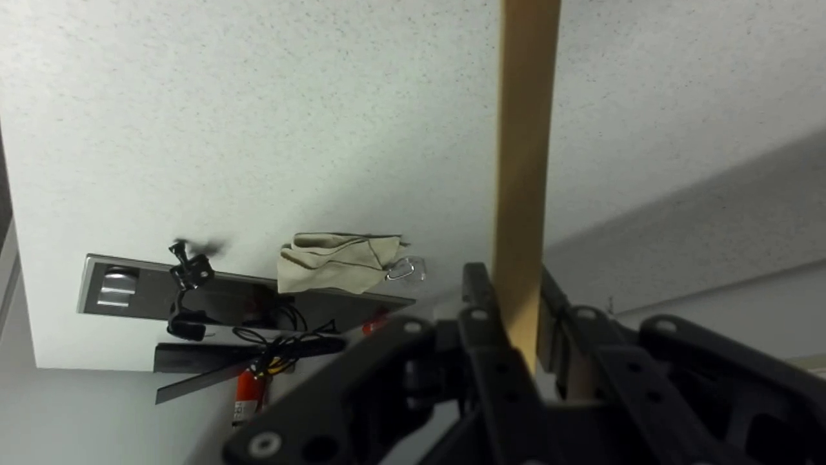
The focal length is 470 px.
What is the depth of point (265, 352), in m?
1.107
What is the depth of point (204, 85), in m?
0.341
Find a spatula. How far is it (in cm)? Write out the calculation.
Pixel: (524, 128)
Endpoints: (496, 185), (545, 187)
Size in pixels = sqrt((545 - 496)^2 + (187 - 185)^2) = 49 px
Physical size ≈ 1.3 cm
Depth = focal length * physical size / size in pixels = 470 * 1.3 / 49 = 12.5 cm
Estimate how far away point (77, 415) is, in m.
1.300
